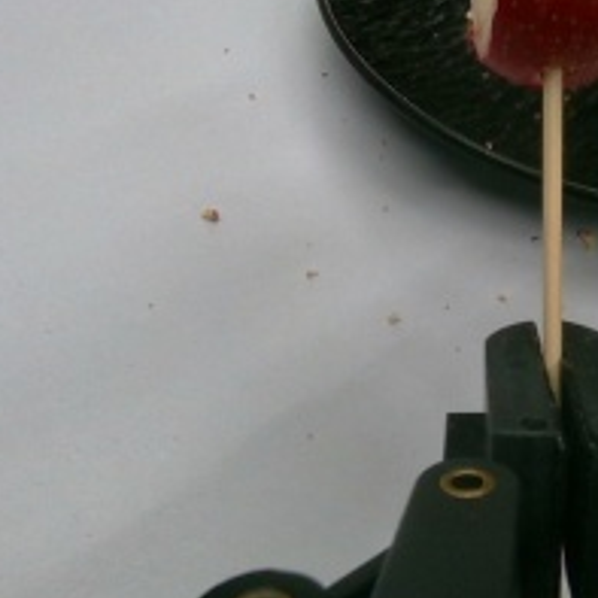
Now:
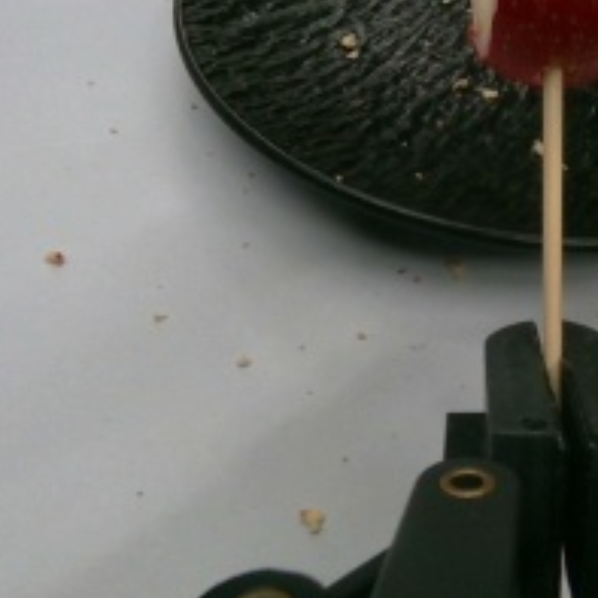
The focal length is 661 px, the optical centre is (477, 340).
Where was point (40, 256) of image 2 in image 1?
[198, 213]
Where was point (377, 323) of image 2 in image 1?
[515, 286]
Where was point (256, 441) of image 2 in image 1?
[411, 392]
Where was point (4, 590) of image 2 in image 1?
[196, 517]
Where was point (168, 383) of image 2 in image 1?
[325, 336]
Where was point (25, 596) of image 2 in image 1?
[215, 524]
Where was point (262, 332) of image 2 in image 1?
[408, 291]
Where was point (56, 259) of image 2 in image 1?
[211, 216]
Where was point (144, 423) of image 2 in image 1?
[306, 371]
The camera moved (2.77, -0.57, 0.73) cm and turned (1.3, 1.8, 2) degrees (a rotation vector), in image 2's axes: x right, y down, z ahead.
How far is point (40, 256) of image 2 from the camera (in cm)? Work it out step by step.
Match in image 1: (198, 213)
Lens distortion: small
Corrected for the turn = (198, 213) rotated by (-1.3, -1.8, -2) degrees = (170, 237)
Parallax in x = 170 − 40 = 130 px
Pixels from centre = 170 − 477 = -307 px
Depth = (focal length × move right − pixels from centre × move ahead) ÷ parallax = (661 × 2.77 − (-307) × 0.73) ÷ 130 = (1830.97 − (-224.11)) ÷ 130 = 2055.08 ÷ 130 = 15.8 cm
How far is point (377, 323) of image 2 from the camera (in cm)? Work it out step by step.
Match in image 1: (515, 286)
Lens distortion: small
Corrected for the turn = (515, 286) rotated by (-1.3, -1.8, -2) degrees = (493, 300)
Parallax in x = 493 − 377 = 116 px
Pixels from centre = 493 − 477 = 16 px
Depth = (focal length × move right − pixels from centre × move ahead) ÷ parallax = (661 × 2.77 − 16 × 0.73) ÷ 116 = (1830.97 − 11.68) ÷ 116 = 1819.29 ÷ 116 = 15.7 cm
